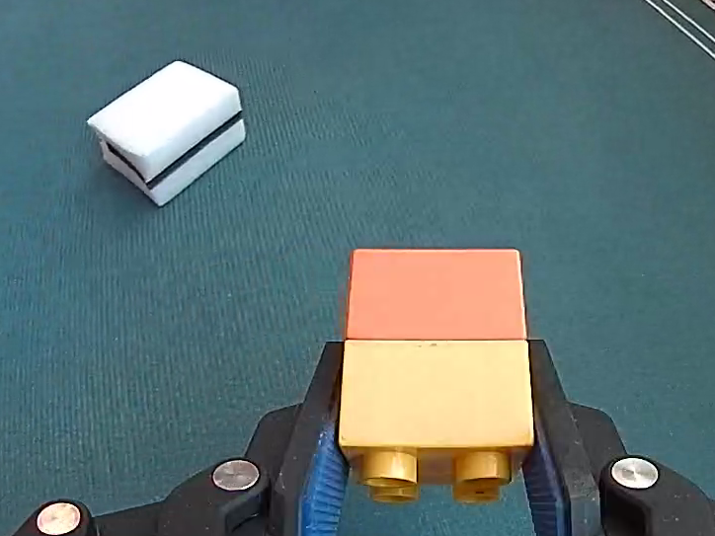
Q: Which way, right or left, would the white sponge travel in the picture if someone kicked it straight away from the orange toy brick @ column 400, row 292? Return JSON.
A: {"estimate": "left"}
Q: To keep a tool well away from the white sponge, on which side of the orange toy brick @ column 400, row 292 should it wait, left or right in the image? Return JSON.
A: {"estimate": "right"}
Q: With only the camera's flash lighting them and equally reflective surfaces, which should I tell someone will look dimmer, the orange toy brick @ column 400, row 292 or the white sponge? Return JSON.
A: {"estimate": "the white sponge"}
